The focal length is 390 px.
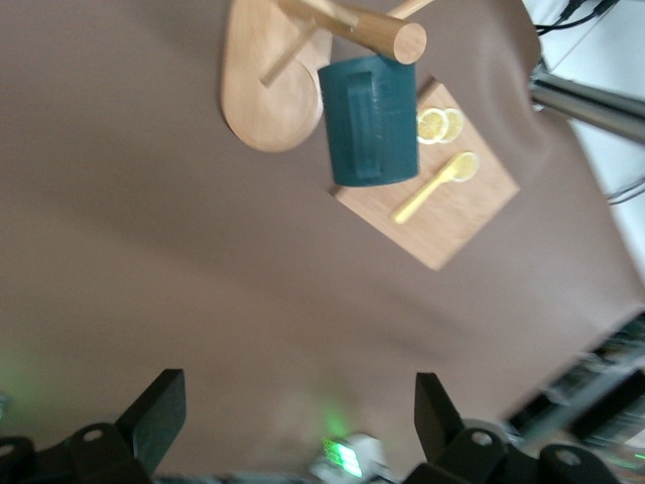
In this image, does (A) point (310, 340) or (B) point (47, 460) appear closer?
(B) point (47, 460)

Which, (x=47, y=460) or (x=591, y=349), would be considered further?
(x=591, y=349)

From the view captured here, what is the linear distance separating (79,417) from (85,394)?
68 millimetres

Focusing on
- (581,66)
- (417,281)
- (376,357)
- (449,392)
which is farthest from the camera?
(449,392)

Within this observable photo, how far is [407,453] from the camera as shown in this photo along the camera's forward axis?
1.427 meters

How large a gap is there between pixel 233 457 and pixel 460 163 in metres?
0.902

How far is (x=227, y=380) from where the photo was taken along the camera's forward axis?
32.41 inches

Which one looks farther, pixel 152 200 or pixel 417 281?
pixel 417 281

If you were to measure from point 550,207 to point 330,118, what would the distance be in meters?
0.774

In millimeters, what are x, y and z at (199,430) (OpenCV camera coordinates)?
(-290, 420, 888)

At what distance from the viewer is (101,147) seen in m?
0.483

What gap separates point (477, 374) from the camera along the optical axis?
1261mm

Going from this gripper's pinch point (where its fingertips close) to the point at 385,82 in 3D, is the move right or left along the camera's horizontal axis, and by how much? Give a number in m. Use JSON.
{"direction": "right", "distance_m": 0.053}

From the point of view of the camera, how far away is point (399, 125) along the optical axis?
298mm

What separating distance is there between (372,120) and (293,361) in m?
0.687

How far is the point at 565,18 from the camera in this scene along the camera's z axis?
2.015 feet

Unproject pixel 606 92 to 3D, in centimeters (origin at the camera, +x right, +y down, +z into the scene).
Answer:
(41.1, -22.6, 56.8)

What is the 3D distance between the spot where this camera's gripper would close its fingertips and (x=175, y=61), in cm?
43.9

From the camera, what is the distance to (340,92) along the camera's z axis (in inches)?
11.17

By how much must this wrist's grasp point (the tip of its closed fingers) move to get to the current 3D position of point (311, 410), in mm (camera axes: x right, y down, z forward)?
(-25, 367, 852)

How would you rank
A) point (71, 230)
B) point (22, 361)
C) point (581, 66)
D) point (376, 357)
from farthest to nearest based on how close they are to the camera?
1. point (376, 357)
2. point (581, 66)
3. point (22, 361)
4. point (71, 230)

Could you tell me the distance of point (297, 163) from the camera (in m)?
0.594

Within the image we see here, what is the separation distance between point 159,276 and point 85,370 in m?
0.233

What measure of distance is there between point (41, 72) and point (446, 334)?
982 millimetres

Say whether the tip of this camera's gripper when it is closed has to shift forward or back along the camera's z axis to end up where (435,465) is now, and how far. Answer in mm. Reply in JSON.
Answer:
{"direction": "back", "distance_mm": 73}

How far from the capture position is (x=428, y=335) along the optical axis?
3.325ft

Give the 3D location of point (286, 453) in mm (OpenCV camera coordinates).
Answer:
(-110, 585, 1099)
